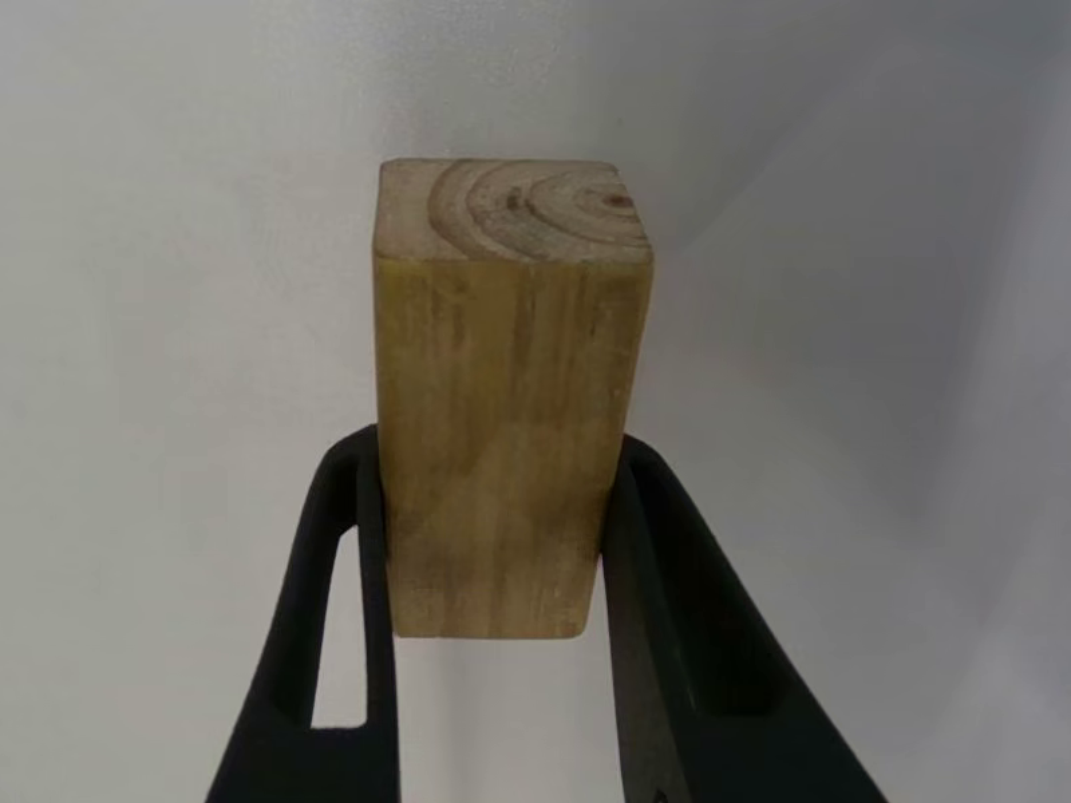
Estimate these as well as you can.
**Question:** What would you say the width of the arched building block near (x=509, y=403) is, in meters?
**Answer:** 0.029m

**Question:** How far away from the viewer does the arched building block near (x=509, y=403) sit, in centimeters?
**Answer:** 10.0cm

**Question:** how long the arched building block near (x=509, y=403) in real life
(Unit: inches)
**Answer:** 2.5in

